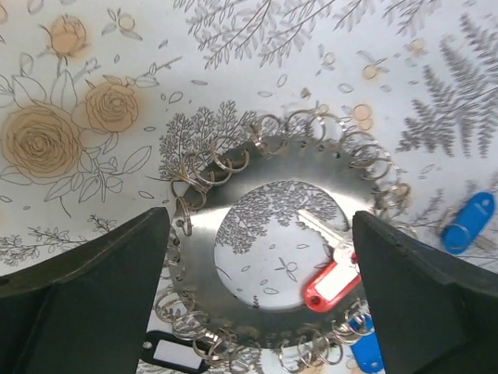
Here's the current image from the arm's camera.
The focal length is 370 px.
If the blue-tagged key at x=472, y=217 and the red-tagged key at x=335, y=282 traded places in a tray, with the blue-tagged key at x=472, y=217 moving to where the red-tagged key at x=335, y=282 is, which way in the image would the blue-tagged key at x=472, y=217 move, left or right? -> left
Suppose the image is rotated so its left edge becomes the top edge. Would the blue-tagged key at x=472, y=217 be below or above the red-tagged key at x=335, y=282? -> below
